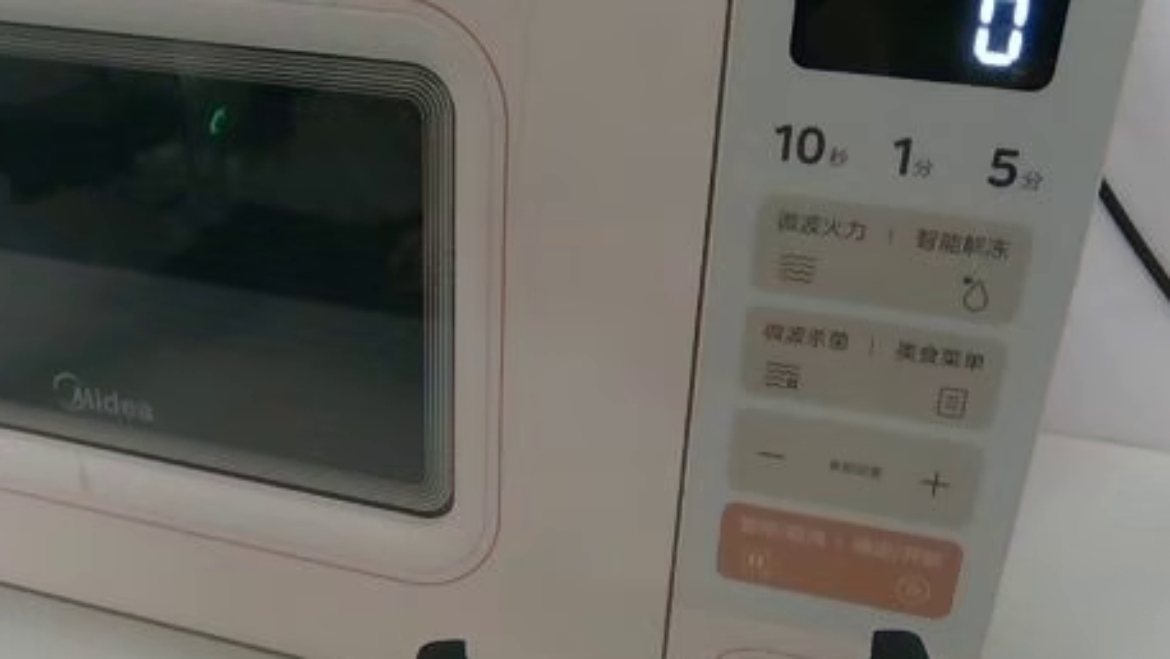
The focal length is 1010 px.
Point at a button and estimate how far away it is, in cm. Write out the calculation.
Location: (854, 251)
Edge pixels: (756, 239), (1022, 277)
Span in pixels = √((1022 − 756)² + (277 − 239)²) = 269 px
Actual span ≈ 5.6 cm
Depth = focal length × actual span ÷ span in pixels = 1010 × 5.6 ÷ 269 = 21.0 cm
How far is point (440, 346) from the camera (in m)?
0.257
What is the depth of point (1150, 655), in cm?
35.6
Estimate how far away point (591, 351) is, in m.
0.243
